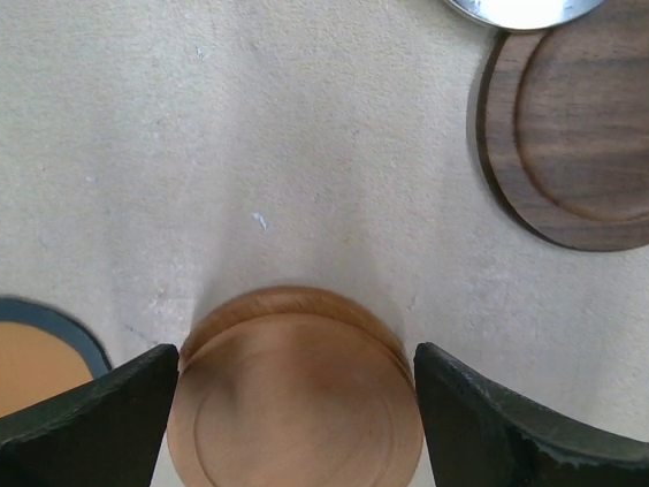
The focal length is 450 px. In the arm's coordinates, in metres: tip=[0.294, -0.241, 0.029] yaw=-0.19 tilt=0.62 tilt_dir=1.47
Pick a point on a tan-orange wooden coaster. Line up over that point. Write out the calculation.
Tan-orange wooden coaster: at (295, 425)
Going straight down, the gripper lands at: (295, 355)
Error right in the picture ≈ 0.001 m
Error up in the picture ≈ -0.025 m
Picture right, in the arm's axes = (cos(yaw), sin(yaw)) = (cos(-0.19), sin(-0.19)) = (0.982, -0.189)
Picture up, in the arm's axes = (-sin(yaw), cos(yaw)) = (0.189, 0.982)
Move = error right × picture right + error up × picture up = 0.001 × (0.982, -0.189) + (-0.025) × (0.189, 0.982) = (-0.004, -0.025) m
New position = tip + move = (0.294, -0.241) + (-0.004, -0.025) = (0.290, -0.266) m
Distance to move = √((-0.004)² + (-0.025)²) = 0.025 m
Lined up to begin with (within 0.02 m)? 0.025 ≥ 0.02, so no
